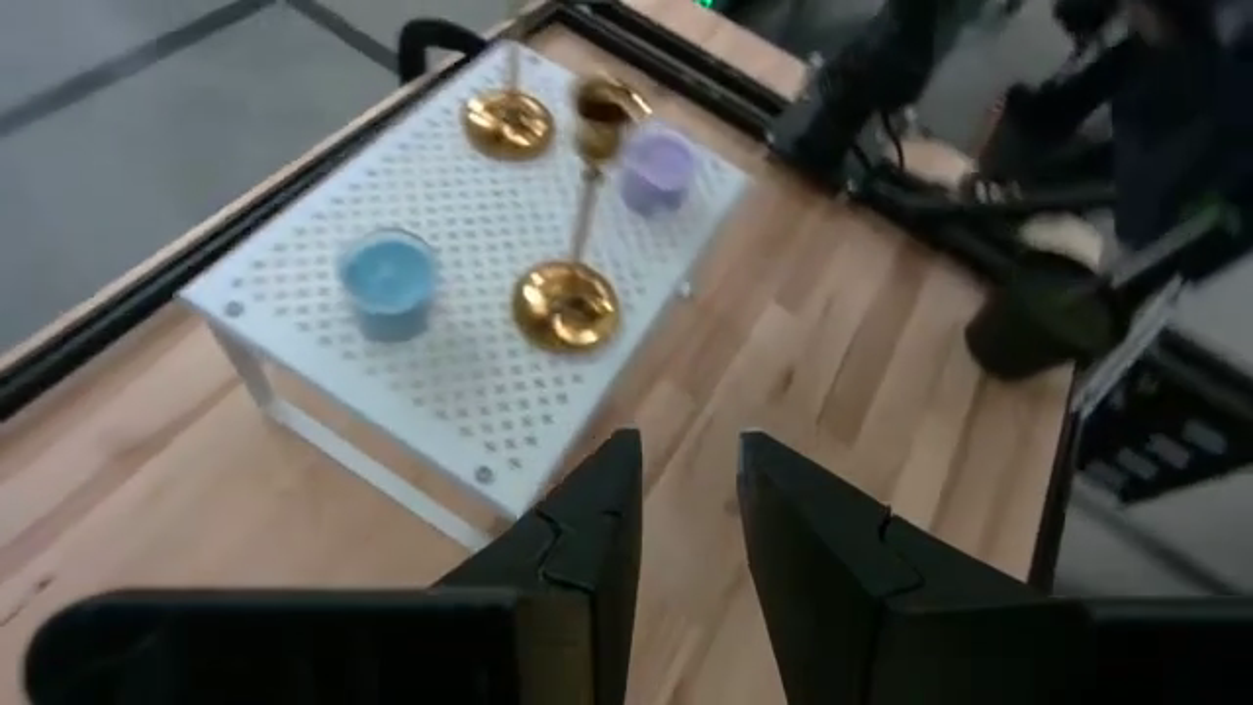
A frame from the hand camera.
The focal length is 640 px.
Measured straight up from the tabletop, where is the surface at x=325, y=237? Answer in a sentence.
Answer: The surface at x=325, y=237 is 15.3 cm above the tabletop.
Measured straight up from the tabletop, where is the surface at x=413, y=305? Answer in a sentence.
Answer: Relative to the tabletop, the height of the surface at x=413, y=305 is 18.7 cm.
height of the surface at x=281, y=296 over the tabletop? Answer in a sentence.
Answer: Relative to the tabletop, the height of the surface at x=281, y=296 is 15.3 cm.
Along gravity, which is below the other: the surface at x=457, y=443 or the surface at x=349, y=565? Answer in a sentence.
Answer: Of the surface at x=457, y=443 and the surface at x=349, y=565, the surface at x=349, y=565 is lower.
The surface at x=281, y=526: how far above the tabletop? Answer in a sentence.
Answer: Relative to the tabletop, the height of the surface at x=281, y=526 is 0.0 cm.
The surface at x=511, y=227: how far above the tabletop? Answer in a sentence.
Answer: Relative to the tabletop, the height of the surface at x=511, y=227 is 15.3 cm.
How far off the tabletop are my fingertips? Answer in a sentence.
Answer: The tool tip's height over the tabletop is 39.3 cm.
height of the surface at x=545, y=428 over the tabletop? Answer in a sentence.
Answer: The surface at x=545, y=428 is 15.5 cm above the tabletop.
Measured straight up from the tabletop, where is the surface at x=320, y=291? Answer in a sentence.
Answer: Relative to the tabletop, the height of the surface at x=320, y=291 is 15.3 cm.
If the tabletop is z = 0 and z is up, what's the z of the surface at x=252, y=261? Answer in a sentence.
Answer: Measured up from the tabletop, the surface at x=252, y=261 is at 15.3 cm.
